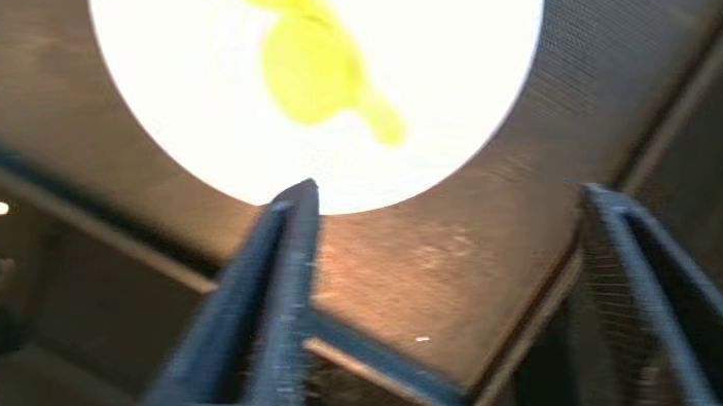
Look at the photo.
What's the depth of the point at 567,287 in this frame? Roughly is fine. 233 millimeters
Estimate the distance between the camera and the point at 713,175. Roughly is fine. 219 millimeters
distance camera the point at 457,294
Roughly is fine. 239 millimeters
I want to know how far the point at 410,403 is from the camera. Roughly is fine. 259 millimeters
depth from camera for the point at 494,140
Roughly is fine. 222 millimeters
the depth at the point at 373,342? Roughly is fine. 250 millimeters
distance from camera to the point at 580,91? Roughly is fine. 213 millimeters
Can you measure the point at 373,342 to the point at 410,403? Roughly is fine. 31 millimeters
